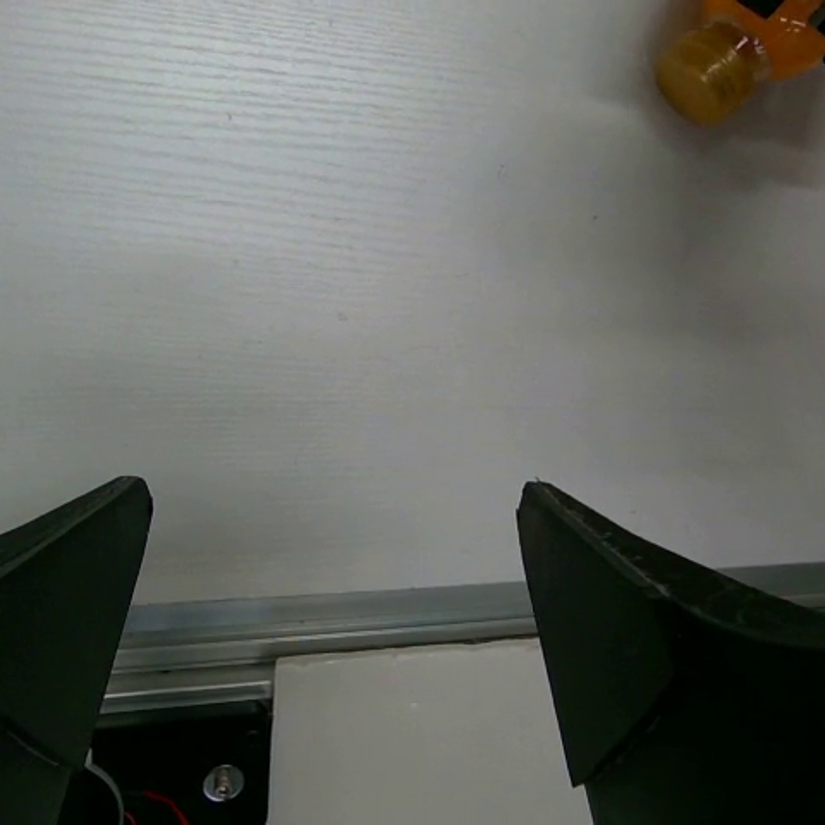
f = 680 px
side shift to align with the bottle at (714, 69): 15.7 cm to the right
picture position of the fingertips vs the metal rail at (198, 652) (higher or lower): higher
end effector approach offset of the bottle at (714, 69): 21.5 cm
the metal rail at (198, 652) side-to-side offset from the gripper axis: 6.8 cm to the left
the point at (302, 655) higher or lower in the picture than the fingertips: lower
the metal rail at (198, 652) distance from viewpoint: 31.7 cm
